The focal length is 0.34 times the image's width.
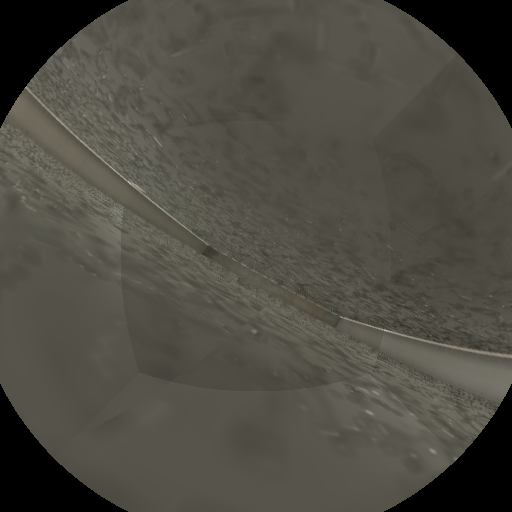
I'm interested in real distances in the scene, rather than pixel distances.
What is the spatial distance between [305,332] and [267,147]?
0.21 meters

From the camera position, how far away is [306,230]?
0.23 meters

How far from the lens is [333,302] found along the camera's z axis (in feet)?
2.48

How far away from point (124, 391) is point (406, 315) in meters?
0.48

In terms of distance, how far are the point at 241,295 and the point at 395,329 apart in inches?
28.53

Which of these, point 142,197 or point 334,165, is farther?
point 142,197

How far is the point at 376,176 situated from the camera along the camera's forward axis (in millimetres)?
84

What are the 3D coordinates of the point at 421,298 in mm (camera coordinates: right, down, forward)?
(259, 66, 175)

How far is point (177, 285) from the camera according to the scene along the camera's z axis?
9.8 centimetres

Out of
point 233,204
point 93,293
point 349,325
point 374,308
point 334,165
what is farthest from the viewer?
point 349,325

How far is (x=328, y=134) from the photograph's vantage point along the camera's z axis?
7.8 cm

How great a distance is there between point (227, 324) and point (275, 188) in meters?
0.14

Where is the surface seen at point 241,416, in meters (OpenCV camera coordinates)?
(-0.003, 0.033, 0.024)

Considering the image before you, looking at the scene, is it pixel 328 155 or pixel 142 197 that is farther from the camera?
pixel 142 197

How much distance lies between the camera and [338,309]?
36.78 inches

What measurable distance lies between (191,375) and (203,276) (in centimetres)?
18.5

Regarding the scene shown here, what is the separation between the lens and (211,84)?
7.2 centimetres

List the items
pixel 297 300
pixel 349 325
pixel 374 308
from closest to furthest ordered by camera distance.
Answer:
pixel 374 308, pixel 349 325, pixel 297 300

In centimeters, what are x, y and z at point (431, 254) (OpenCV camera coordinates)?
(16.1, -0.1, 9.9)

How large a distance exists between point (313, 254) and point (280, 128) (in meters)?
0.24

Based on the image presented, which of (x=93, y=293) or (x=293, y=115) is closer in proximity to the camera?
(x=93, y=293)

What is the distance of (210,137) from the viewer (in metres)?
0.13

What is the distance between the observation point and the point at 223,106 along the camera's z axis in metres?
0.09
